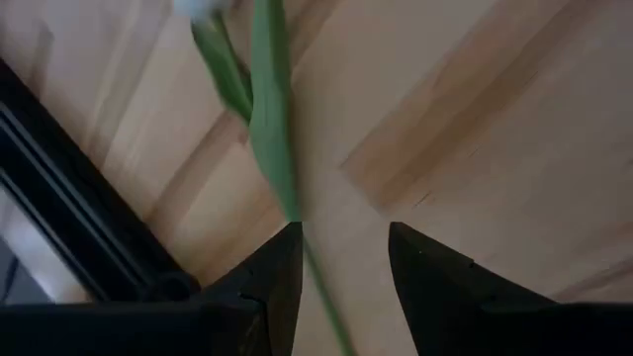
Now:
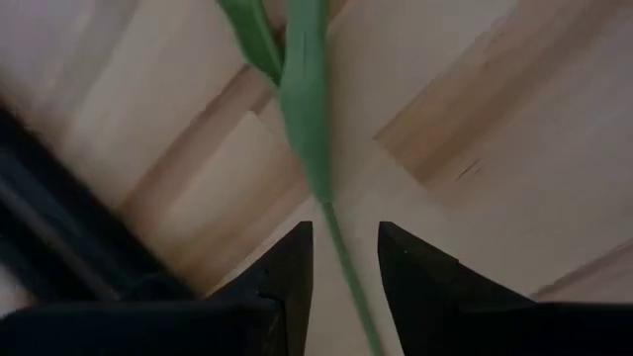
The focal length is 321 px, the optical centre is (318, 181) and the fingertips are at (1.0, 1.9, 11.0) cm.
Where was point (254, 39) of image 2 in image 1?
[230, 86]
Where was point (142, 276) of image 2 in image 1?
[162, 275]
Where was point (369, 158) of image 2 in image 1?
[335, 185]
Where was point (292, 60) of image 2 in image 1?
[256, 106]
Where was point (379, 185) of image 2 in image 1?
[344, 209]
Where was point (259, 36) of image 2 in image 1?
[233, 84]
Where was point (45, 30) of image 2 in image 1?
[90, 71]
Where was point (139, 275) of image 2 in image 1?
[160, 274]
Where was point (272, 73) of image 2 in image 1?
[245, 115]
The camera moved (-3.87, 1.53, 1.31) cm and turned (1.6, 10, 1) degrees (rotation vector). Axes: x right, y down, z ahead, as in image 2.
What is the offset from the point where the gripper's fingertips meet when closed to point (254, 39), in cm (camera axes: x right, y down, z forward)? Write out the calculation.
Same point in image 1: (230, 86)
Lens distortion: small
With the camera's turn undone = (230, 86) rotated by (-1.6, -10, -1) degrees = (165, 92)
Disparity in x = 165 - 254 = -89 px
Pixels from centre = 165 - 318 = -153 px
Depth = (focal length * move right - pixels from centre * move ahead) / disparity = (321 * (-3.87) - (-153) * 1.31) / (-89) = (-1242.27 - (-200.43)) / (-89) = -1041.84 / (-89) = 11.7 cm
Right of the camera = (x - centre x) * depth / focal length = (254 - 318) * 11.7 / 321 = -2.3 cm
Down from the camera = (y - centre y) * depth / focal length = (39 - 181) * 11.7 / 321 = -5.2 cm
From the fingertips = (right, down, depth) - fingertips = (-2.3, -5.2, 11.7) - (1.0, 1.9, 11.0) = (-3.3, -7.1, 0.7) cm
Between the fingers? no
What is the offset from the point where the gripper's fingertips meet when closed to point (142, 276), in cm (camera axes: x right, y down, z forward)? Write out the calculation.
Same point in image 1: (162, 275)
Lens distortion: small
With the camera's turn undone = (162, 275) rotated by (-1.6, -10, -1) degrees = (86, 299)
Disparity in x = 86 - 142 = -56 px
Pixels from centre = 86 - 318 = -232 px
Depth = (focal length * move right - pixels from centre * move ahead) / disparity = (321 * (-3.87) - (-232) * 1.31) / (-56) = (-1242.27 - (-303.92)) / (-56) = -938.35 / (-56) = 16.8 cm
Right of the camera = (x - centre x) * depth / focal length = (142 - 318) * 16.8 / 321 = -9.2 cm
Down from the camera = (y - centre y) * depth / focal length = (276 - 181) * 16.8 / 321 = 5.0 cm
From the fingertips = (right, down, depth) - fingertips = (-9.2, 5.0, 16.8) - (1.0, 1.9, 11.0) = (-10.2, 3.1, 5.8) cm
Between the fingers? no
